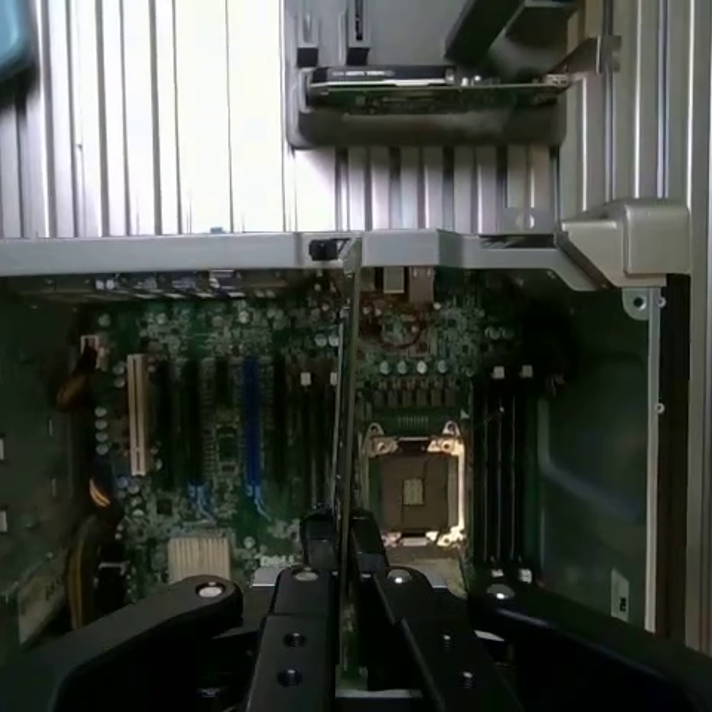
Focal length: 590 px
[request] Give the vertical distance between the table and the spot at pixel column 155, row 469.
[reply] It's 1.7 cm up.
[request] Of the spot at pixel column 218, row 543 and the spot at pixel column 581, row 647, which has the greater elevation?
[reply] It's the spot at pixel column 581, row 647.
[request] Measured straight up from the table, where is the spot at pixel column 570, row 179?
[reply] It's 0.0 cm up.
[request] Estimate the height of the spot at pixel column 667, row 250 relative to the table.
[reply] Its height is 16.9 cm.
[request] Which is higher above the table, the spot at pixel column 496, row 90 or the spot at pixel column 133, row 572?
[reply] The spot at pixel column 496, row 90 is higher.
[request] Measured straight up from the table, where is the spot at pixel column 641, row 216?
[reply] It's 16.7 cm up.
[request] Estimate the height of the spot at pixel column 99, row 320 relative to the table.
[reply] Its height is 1.7 cm.
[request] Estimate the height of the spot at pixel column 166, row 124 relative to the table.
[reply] Its height is 0.0 cm.
